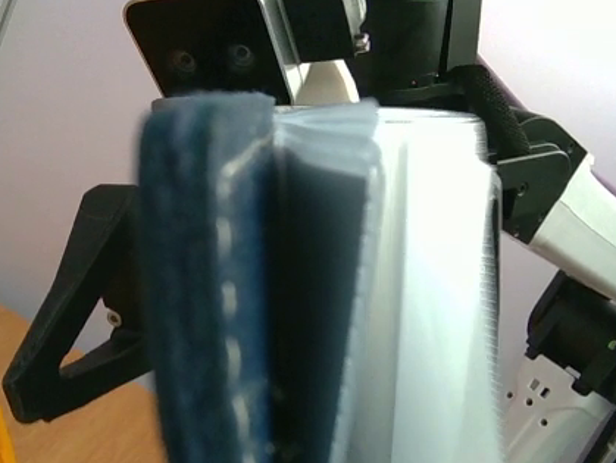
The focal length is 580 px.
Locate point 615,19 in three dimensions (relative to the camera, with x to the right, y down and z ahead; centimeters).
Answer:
(36.2, -25.0, 70.2)

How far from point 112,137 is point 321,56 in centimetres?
69.3

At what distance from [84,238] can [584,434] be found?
1.405 feet

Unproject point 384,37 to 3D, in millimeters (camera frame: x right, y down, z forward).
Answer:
(30, -76, 227)

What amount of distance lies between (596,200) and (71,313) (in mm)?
297

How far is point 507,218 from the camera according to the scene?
27.8cm

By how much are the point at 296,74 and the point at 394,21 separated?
3.13 inches

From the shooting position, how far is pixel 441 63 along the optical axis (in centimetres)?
24.8

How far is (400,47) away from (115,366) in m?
0.159

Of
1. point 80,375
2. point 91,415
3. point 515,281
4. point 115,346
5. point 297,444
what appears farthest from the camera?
point 515,281

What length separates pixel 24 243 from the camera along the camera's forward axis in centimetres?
82.4

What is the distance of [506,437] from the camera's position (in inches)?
18.35

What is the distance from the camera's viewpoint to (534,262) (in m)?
0.749

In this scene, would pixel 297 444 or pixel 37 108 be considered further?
pixel 37 108

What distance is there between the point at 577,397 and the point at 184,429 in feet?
1.497

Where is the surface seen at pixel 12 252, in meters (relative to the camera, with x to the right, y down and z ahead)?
(-0.441, 0.031, 0.827)

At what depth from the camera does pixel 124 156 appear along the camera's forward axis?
0.793m

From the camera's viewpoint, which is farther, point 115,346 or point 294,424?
point 115,346

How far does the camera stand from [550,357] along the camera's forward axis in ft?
1.533

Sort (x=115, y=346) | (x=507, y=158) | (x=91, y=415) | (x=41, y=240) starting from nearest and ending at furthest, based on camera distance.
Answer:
(x=115, y=346) → (x=507, y=158) → (x=91, y=415) → (x=41, y=240)

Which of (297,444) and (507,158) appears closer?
(297,444)

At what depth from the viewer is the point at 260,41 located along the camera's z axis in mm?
153

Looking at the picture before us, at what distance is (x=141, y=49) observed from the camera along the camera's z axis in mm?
163
